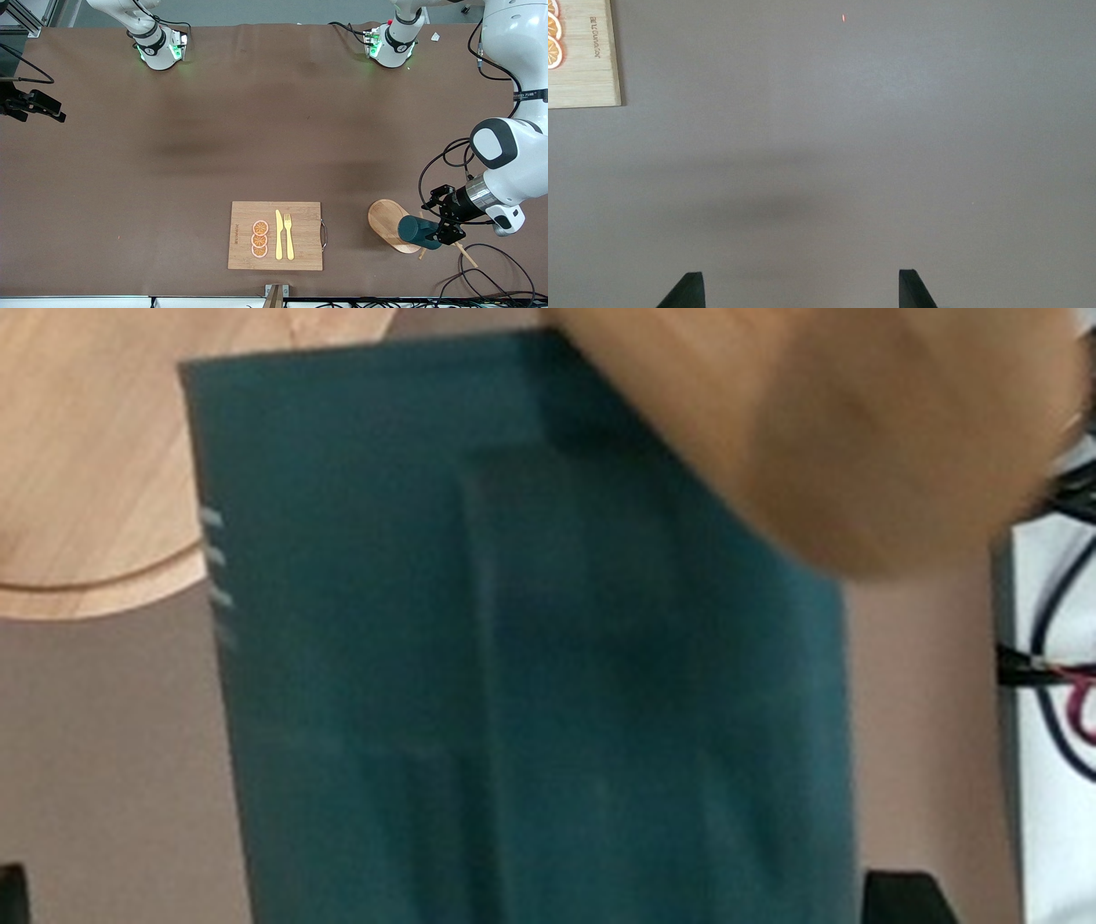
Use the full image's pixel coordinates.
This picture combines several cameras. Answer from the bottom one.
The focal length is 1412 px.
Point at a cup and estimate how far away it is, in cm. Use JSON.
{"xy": [527, 805], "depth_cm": 12.8}
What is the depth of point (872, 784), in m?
0.506
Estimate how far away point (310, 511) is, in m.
0.141
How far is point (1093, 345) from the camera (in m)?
0.408
